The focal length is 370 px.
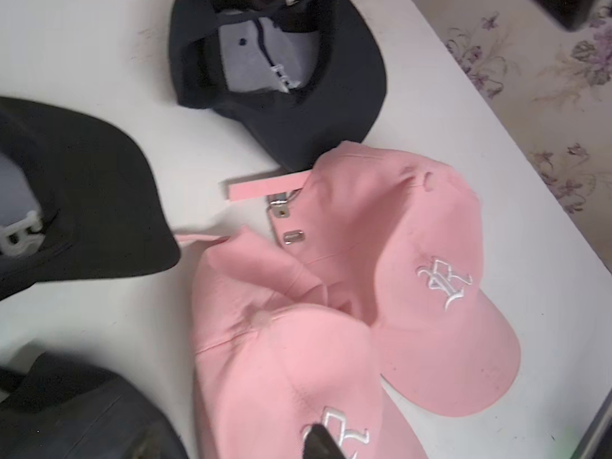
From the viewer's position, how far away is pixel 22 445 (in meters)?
0.177

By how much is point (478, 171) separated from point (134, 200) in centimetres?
44.1

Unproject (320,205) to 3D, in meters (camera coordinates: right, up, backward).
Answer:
(0.011, 0.022, -0.383)

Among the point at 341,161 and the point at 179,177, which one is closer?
the point at 179,177

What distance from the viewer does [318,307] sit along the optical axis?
0.932ft

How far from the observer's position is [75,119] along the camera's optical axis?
29.1 cm

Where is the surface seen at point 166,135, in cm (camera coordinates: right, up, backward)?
(-13.9, 8.8, -35.2)

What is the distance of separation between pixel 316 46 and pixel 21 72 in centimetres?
30.6

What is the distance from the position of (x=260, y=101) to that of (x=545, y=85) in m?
0.459

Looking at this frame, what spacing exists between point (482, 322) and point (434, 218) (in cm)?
11.0

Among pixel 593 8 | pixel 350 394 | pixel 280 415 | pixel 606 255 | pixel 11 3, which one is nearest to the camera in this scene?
pixel 593 8

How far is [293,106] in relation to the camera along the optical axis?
1.315 ft

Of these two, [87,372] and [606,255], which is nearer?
[87,372]

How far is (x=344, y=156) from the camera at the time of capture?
1.215 ft

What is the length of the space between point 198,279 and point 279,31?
0.305 m

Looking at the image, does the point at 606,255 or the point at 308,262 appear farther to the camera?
the point at 606,255

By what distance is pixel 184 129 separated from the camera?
0.363m

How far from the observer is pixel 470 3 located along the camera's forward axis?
630 mm

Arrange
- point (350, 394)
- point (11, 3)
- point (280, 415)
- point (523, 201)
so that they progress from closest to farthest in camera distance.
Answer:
point (280, 415) < point (350, 394) < point (11, 3) < point (523, 201)

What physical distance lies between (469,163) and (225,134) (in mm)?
331

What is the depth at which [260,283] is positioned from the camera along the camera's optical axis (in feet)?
1.021

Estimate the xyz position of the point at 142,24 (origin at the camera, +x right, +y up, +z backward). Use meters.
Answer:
(-0.177, 0.207, -0.378)

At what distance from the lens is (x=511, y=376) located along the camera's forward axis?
40.4 cm
